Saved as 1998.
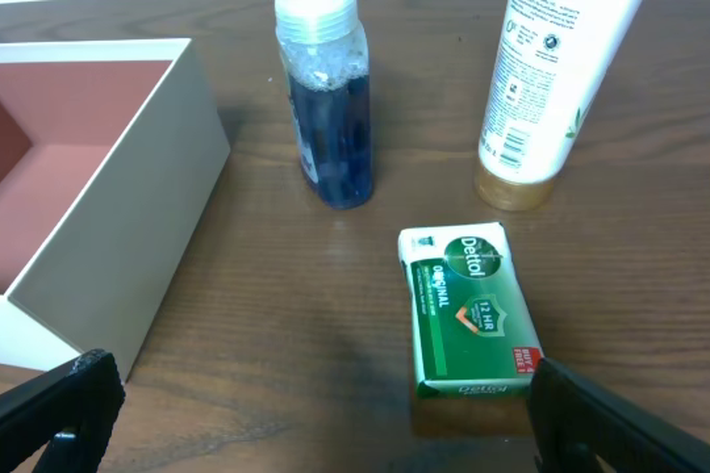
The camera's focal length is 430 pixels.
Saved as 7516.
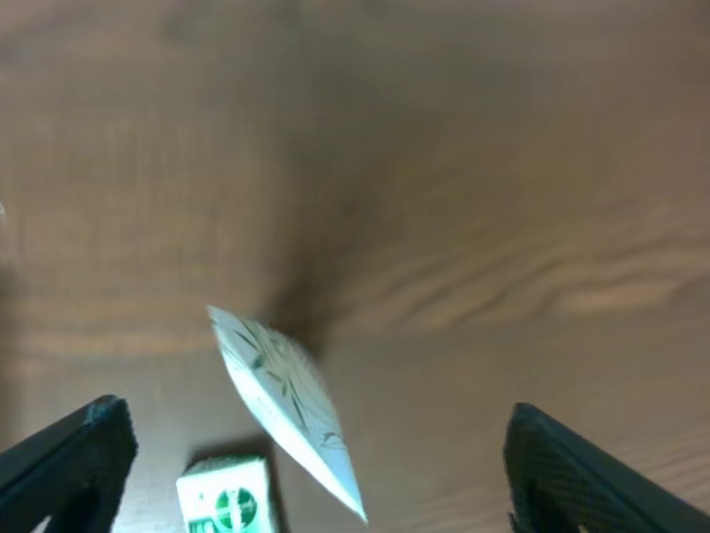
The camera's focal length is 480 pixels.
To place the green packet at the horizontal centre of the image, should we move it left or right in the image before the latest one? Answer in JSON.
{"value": "left"}

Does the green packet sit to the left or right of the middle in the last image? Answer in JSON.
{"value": "left"}

